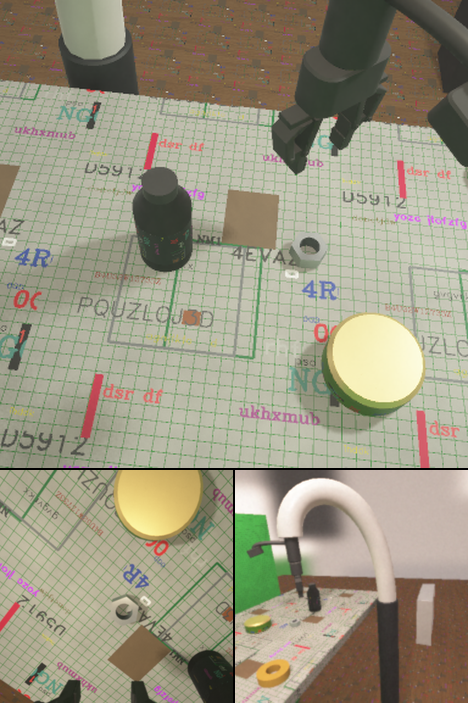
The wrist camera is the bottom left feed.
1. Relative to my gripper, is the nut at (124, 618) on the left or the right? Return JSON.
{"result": "right"}
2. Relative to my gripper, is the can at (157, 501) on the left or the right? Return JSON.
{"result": "right"}
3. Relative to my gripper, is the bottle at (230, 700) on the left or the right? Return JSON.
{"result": "right"}
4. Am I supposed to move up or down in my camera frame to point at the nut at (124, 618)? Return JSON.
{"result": "up"}
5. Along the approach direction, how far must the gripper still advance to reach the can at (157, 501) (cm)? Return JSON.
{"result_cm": 7.4}
